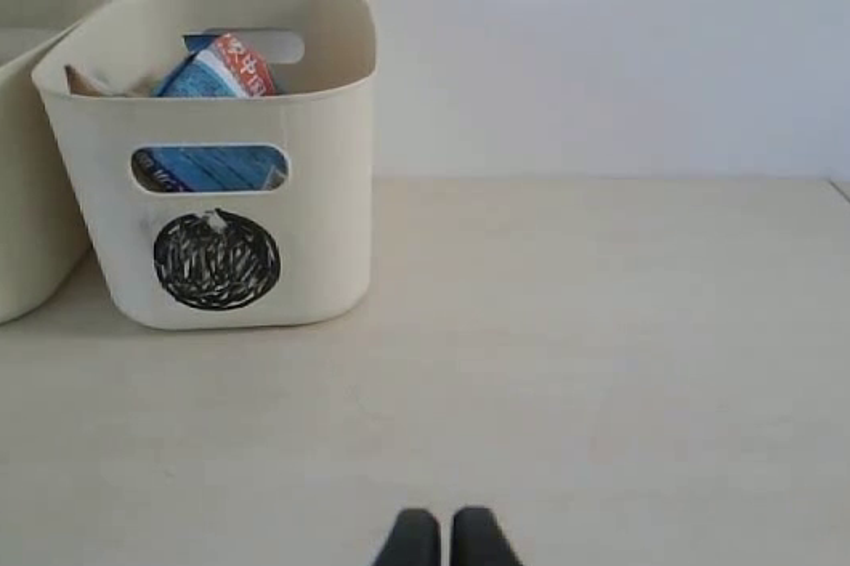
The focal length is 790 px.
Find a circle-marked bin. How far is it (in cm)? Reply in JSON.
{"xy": [286, 249], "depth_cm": 43.8}
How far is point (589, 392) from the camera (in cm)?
43.1
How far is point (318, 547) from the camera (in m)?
0.340
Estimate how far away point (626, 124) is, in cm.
63.7
